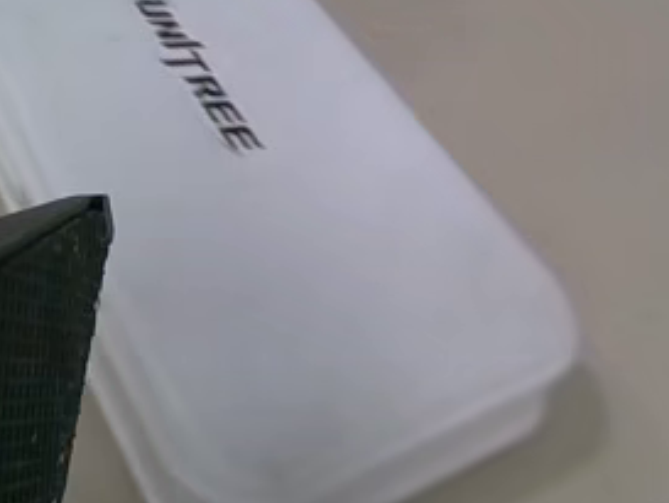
Prompt: Estimate the distance from the camera to the spot at (513, 352). Give it in centimetres. No need to be exact. Return JSON.
Response: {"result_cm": 18}

Prompt: Estimate the distance from the camera to the spot at (312, 376). Give it in centimetres. No need to be exact. Return JSON.
Response: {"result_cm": 17}

Prompt: Estimate the distance from the camera to the spot at (37, 276). Give it in centimetres. No need to be exact. Return JSON.
Response: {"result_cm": 8}

Prompt: Estimate the distance from the camera to the spot at (145, 371). Give it in centimetres. No need to be exact. Return JSON.
Response: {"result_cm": 17}

Prompt: Estimate the distance from the camera to the spot at (400, 190). Give it in centimetres. No need to be exact. Return JSON.
Response: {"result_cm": 21}

Prompt: Estimate the distance from the camera to the spot at (385, 364). Give it in centimetres. No need to be exact. Return JSON.
Response: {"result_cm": 18}

Prompt: the depth at the spot at (309, 494) (centimetres)? No need to be exact. Return JSON.
Response: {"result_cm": 16}

Prompt: Using depth, how far is the spot at (309, 494) from the spot at (385, 364) (centimetres)? No need to be exact. Return JSON.
Response: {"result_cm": 3}

